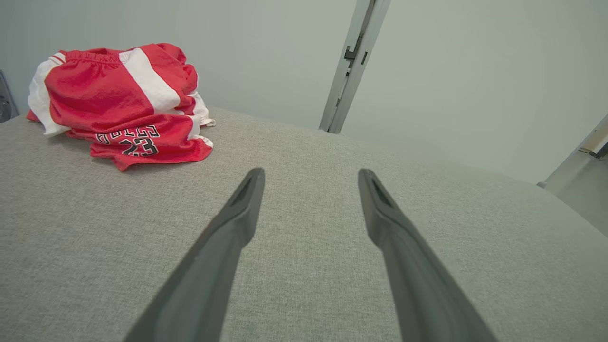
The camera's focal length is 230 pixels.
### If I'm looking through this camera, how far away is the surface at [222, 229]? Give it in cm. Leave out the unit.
7.1

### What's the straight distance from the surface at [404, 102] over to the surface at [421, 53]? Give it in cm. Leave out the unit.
14.3

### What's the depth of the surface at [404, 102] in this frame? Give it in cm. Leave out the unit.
73.1

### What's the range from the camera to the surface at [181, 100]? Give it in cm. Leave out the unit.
29.0

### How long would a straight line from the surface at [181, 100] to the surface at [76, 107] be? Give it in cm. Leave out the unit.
10.7

